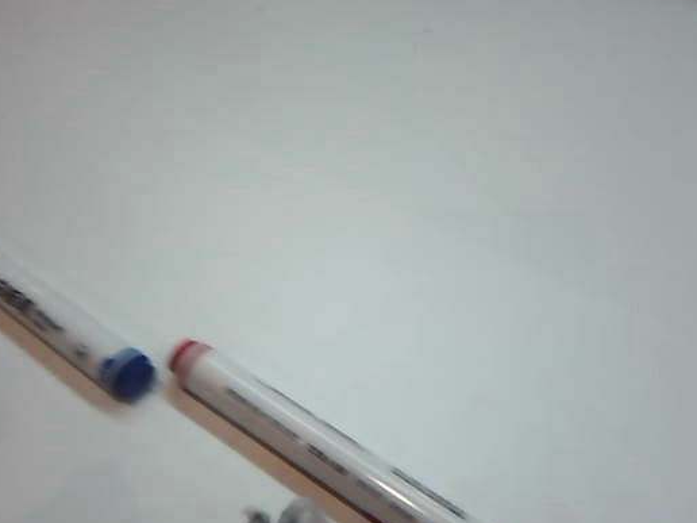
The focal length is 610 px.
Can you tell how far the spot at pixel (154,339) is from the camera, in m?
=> 0.218
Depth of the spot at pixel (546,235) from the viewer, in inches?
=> 10.8
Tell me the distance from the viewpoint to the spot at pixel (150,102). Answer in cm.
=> 33.7
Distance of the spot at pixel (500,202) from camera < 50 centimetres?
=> Yep
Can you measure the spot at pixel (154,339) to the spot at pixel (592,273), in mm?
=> 177
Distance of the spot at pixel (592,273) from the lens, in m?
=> 0.258
